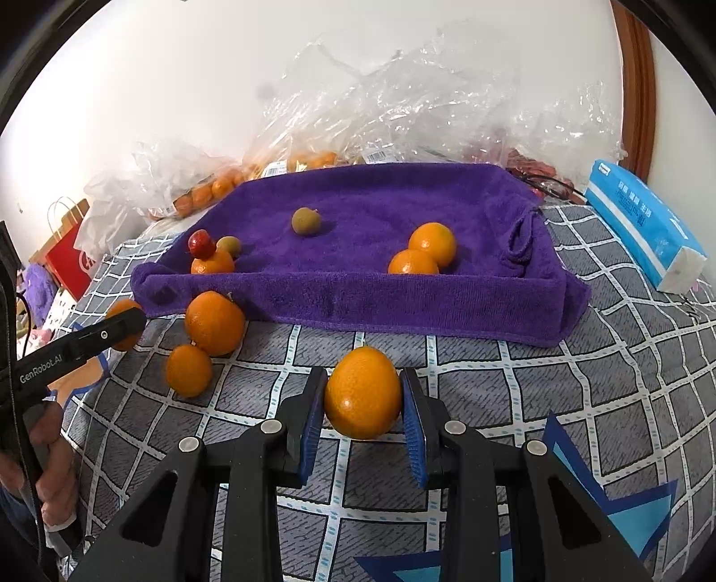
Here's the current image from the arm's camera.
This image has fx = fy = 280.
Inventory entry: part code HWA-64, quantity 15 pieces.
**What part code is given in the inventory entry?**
The part code is HWA-64.

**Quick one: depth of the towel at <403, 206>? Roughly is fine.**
27 cm

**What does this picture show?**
A black two-fingered gripper is at an orange fruit over a checked cloth, with more fruit, a purple towel and clear plastic bags behind it.

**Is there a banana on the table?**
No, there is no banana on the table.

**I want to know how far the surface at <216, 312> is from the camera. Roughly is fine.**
15 cm

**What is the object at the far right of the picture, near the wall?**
It is a blue and white box or packet.

